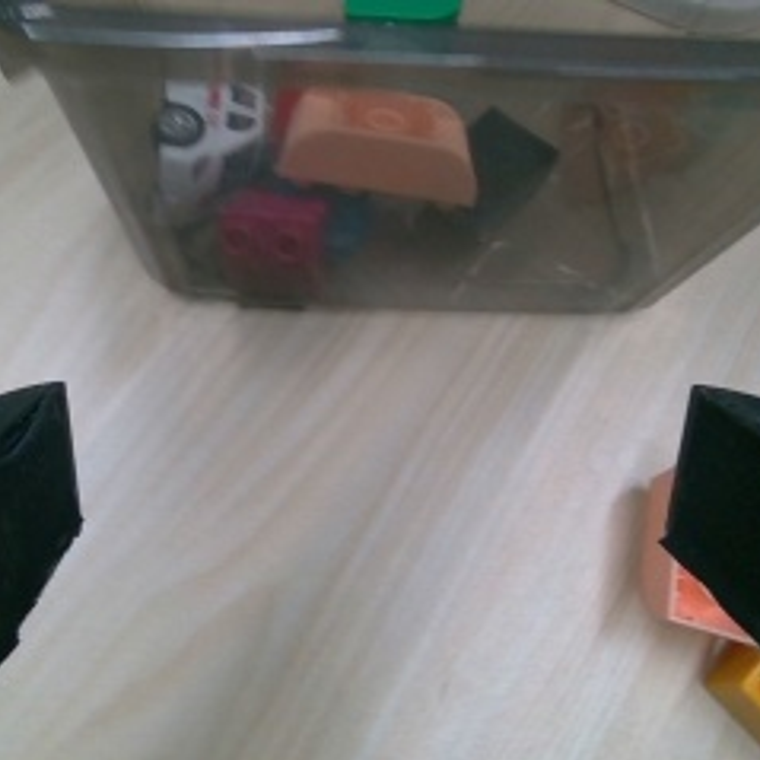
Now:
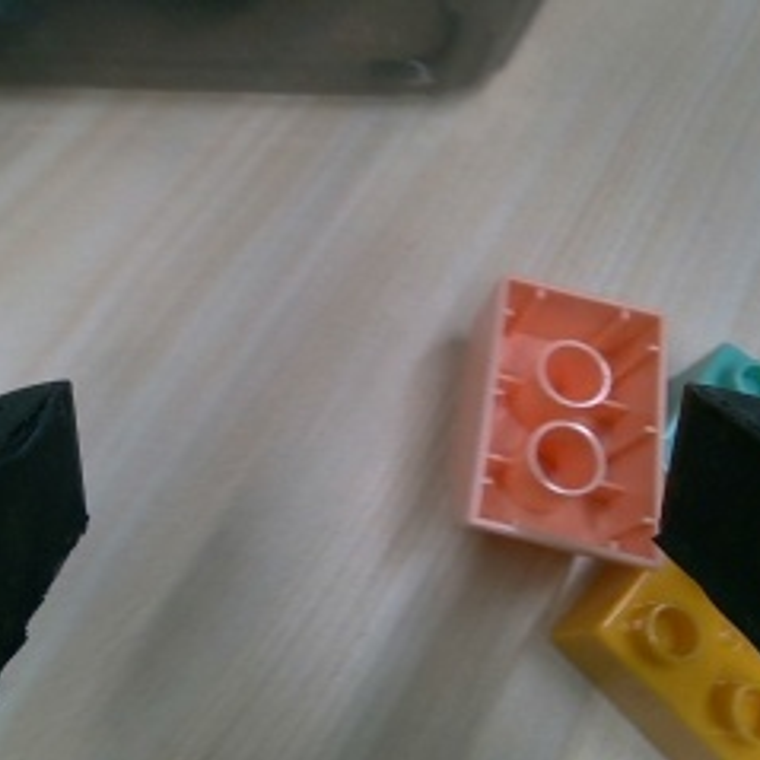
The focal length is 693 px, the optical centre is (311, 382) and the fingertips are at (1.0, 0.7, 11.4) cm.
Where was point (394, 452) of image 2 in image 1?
[602, 562]
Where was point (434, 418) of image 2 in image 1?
[626, 540]
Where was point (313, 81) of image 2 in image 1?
[531, 298]
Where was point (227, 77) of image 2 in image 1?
[474, 294]
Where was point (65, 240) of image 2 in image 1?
[386, 413]
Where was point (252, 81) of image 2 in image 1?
[491, 297]
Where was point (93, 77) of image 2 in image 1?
[387, 295]
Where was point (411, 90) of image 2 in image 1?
[597, 306]
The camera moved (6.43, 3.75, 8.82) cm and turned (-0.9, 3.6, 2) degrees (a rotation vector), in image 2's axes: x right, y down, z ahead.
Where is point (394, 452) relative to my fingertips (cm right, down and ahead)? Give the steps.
In image 1: (602, 562)
Lens distortion: small
Corrected for the turn = (602, 562) rotated by (0.9, -3.6, -2) degrees = (557, 537)
Disparity in x = 557 - 394 = 163 px
Pixels from centre = 557 - 311 = 246 px
Depth = (focal length * move right - pixels from centre * move ahead) / disparity = (693 * 6.43 - 246 * 8.82) / 163 = (4455.99 - 2169.72) / 163 = 2286.27 / 163 = 14.0 cm
Right of the camera = (x - centre x) * depth / focal length = (394 - 311) * 14.0 / 693 = 1.7 cm
Down from the camera = (y - centre y) * depth / focal length = (452 - 382) * 14.0 / 693 = 1.4 cm
Offset = (right, down, depth) - fingertips = (1.7, 1.4, 14.0) - (1.0, 0.7, 11.4) = (0.7, 0.7, 2.6) cm
Between the fingers? no
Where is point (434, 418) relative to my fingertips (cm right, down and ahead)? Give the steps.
In image 1: (626, 540)
Lens distortion: small
Corrected for the turn = (626, 540) rotated by (0.9, -3.6, -2) degrees = (579, 515)
Disparity in x = 579 - 434 = 145 px
Pixels from centre = 579 - 311 = 268 px
Depth = (focal length * move right - pixels from centre * move ahead) / disparity = (693 * 6.43 - 268 * 8.82) / 145 = (4455.99 - 2363.76) / 145 = 2092.23 / 145 = 14.4 cm
Right of the camera = (x - centre x) * depth / focal length = (434 - 311) * 14.4 / 693 = 2.6 cm
Down from the camera = (y - centre y) * depth / focal length = (418 - 382) * 14.4 / 693 = 0.7 cm
Offset = (right, down, depth) - fingertips = (2.6, 0.7, 14.4) - (1.0, 0.7, 11.4) = (1.6, 0.0, 3.0) cm
Between the fingers? no
